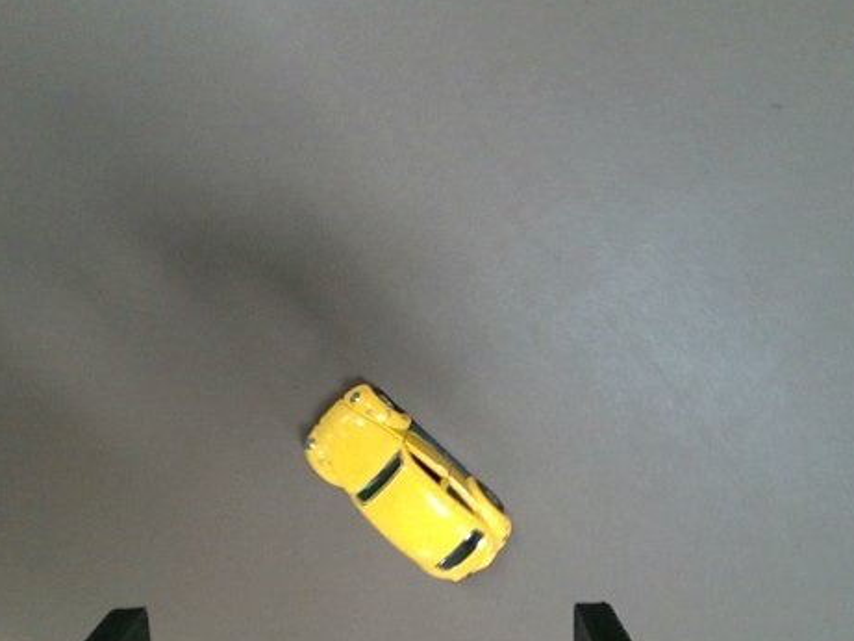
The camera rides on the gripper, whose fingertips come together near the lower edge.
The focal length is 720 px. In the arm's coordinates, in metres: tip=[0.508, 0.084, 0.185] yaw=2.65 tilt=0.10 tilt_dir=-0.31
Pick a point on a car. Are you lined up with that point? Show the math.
Car: pixel (408, 506)
Going straight down, the gripper lands at: (421, 431)
Error right in the picture ≈ -0.004 m
Error up in the picture ≈ -0.027 m
Picture right, in the arm's axes = (cos(yaw), sin(yaw)) = (cos(2.65), sin(2.65)) = (-0.882, 0.472)
Picture up, in the arm's axes = (-sin(yaw), cos(yaw)) = (-0.472, -0.882)
Move = error right · picture right + error up · picture up = -0.004 · (-0.882, 0.472) + (-0.027) · (-0.472, -0.882) = (0.016, 0.022) m
Target = tip + move = (0.508, 0.084) + (0.016, 0.022) = (0.524, 0.106) m
Distance to move = √(0.016² + 0.022²) = 0.027 m
Lined up (within 0.02 m)? 0.027 ≥ 0.02, so no
